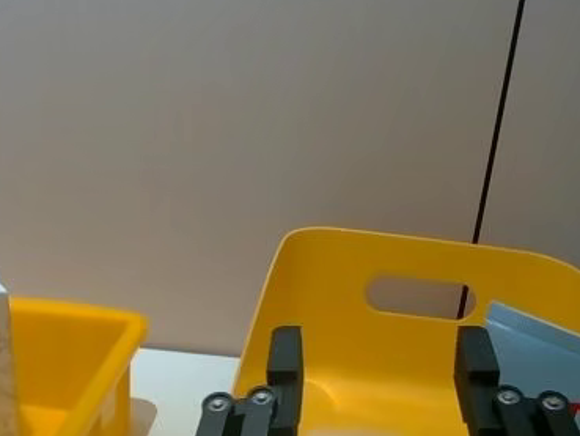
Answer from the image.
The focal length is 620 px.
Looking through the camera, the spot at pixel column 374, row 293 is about 46.4 cm away.
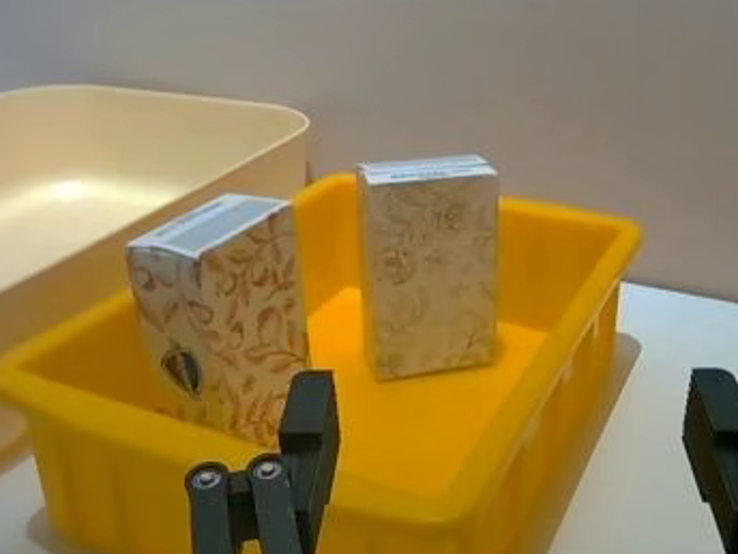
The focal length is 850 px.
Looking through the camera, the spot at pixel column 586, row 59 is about 47.3 cm away.
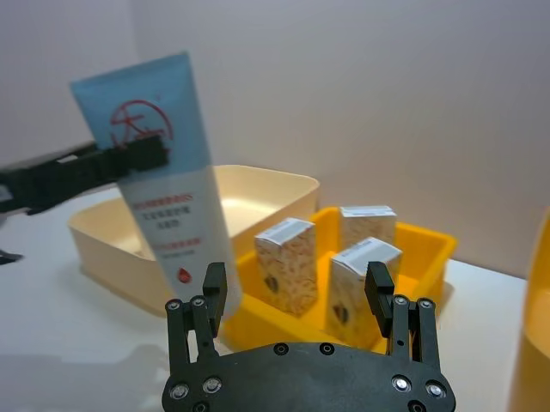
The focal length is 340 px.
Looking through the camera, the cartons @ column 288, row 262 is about 33.8 cm away.
